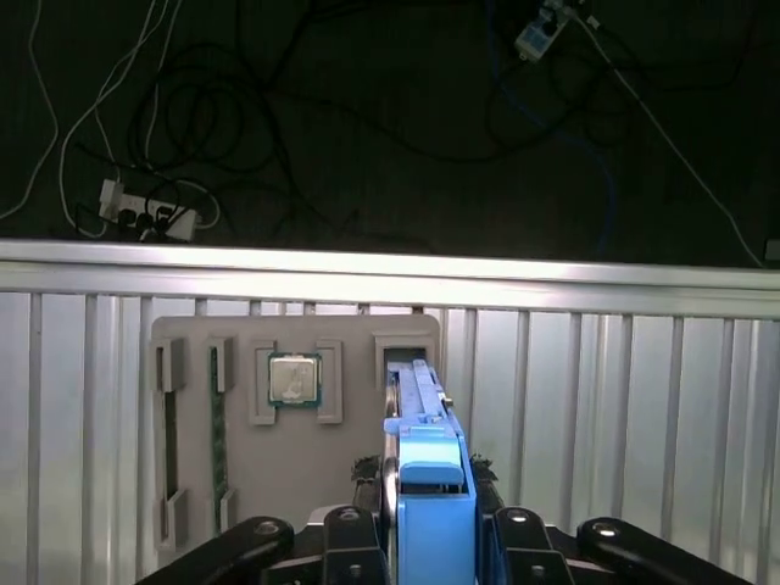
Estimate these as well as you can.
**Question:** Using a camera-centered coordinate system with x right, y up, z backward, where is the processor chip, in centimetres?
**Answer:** (-6.6, -6.1, -33.1)

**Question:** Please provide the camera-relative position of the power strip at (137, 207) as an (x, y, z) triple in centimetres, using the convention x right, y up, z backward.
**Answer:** (-59.0, 21.2, -111.8)

